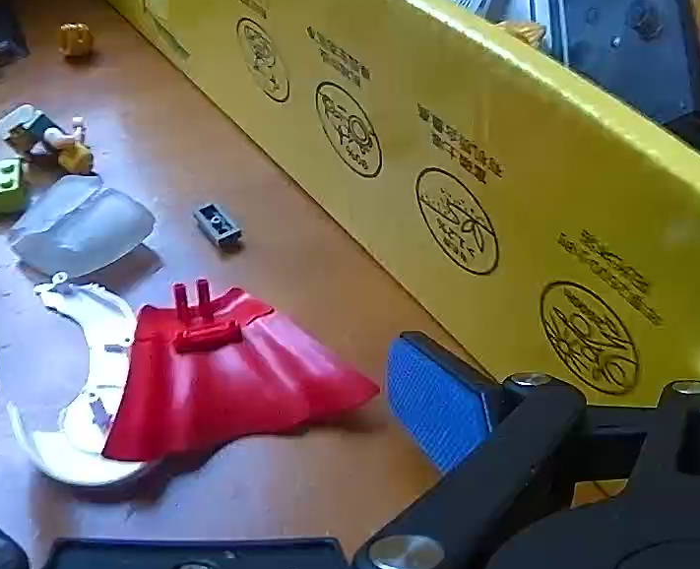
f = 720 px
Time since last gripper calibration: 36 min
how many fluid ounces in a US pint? There are 16 US fluid ounces in a US pint.
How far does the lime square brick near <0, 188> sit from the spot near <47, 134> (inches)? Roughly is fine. around 1 inch
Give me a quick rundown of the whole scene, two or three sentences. A wooden surface has small toy parts scattered on it, including a red cape-like piece, a curved white piece, a translucent piece and a few small bricks. A yellow box with printed round black emblems runs along the upper right side. Part of a black gripper with a blue textured pad shows at the lower right.
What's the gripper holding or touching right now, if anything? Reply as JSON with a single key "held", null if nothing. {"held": null}
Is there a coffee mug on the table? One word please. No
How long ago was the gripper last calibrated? 36 minutes ago
